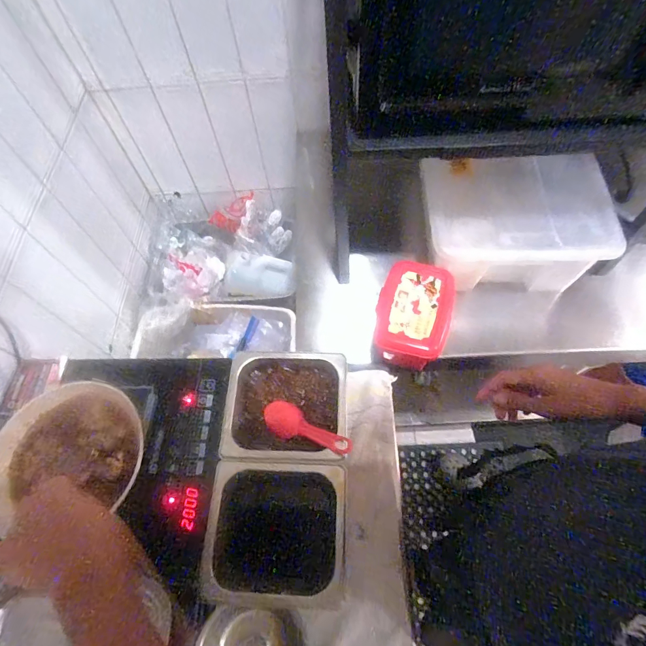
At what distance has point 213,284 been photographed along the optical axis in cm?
108.5

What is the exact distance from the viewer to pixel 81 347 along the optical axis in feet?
2.653

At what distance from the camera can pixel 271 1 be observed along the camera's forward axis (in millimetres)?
742

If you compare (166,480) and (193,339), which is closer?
(166,480)

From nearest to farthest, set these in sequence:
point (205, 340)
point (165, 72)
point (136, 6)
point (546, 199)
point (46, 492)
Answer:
point (46, 492) → point (546, 199) → point (136, 6) → point (165, 72) → point (205, 340)

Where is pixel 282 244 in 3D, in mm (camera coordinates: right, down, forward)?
(-112, -219, 1098)

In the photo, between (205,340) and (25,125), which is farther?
(205,340)

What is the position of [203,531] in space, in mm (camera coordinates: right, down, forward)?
(-154, 268, 508)

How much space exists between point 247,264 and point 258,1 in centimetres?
55.9

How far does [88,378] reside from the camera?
55.8cm

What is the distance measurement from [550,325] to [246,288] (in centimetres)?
74.5

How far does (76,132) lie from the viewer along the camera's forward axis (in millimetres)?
824

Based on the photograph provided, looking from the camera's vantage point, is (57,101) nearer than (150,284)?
Yes

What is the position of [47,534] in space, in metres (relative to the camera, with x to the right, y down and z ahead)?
(-0.339, 0.261, 0.487)

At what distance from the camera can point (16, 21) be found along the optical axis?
673mm

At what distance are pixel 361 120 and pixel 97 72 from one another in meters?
0.676

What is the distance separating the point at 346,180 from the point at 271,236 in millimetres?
560

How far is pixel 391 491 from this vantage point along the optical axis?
58.4cm

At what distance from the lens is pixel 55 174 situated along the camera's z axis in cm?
76.3

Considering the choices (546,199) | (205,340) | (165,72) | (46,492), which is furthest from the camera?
(205,340)

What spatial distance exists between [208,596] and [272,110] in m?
0.906

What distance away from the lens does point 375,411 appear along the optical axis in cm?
62.3

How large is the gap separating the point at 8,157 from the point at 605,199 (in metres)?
0.965
